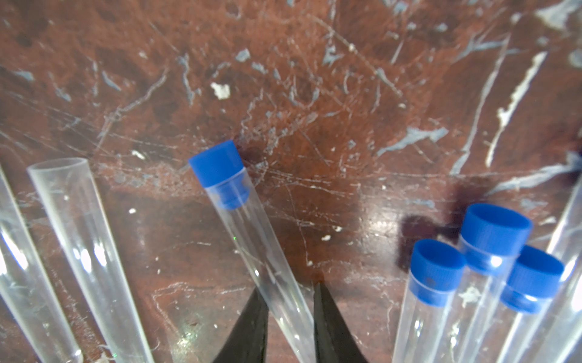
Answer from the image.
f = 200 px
length of the blue cap located at <437, 262> = 22 millimeters
